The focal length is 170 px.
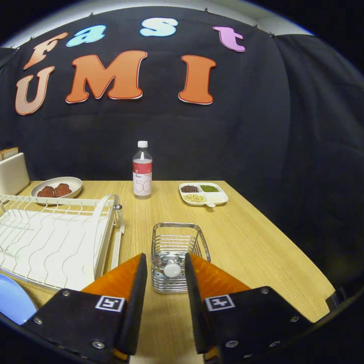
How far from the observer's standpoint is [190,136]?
0.68m

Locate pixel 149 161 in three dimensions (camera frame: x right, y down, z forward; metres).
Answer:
(-0.090, -0.066, 0.452)

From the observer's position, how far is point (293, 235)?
697 millimetres

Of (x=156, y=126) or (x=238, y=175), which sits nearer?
(x=156, y=126)

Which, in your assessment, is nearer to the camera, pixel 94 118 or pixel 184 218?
pixel 184 218

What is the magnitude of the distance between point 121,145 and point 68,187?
11.48 inches

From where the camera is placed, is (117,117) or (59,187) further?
(117,117)

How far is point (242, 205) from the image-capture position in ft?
1.68

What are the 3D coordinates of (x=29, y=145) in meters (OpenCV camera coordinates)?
(-0.733, -0.220, 0.530)

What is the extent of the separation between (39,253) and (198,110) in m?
0.75

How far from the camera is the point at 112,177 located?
68.4 centimetres

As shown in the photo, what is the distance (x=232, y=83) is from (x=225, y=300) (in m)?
0.82

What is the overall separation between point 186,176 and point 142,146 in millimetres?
346

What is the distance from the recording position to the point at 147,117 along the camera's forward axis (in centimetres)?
61.0

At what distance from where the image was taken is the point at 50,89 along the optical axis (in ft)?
1.46

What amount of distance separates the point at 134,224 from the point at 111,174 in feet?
1.35

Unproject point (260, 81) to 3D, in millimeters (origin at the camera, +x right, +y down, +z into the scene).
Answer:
(411, -573, 599)

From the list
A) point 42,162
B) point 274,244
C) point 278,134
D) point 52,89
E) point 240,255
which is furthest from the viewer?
point 278,134

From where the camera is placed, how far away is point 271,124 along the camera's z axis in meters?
0.68

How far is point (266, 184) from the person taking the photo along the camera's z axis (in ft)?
2.56

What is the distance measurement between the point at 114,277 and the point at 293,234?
918 millimetres

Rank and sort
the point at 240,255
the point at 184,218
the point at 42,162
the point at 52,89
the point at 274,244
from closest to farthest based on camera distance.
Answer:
the point at 240,255
the point at 274,244
the point at 184,218
the point at 52,89
the point at 42,162

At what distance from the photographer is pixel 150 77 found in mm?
539
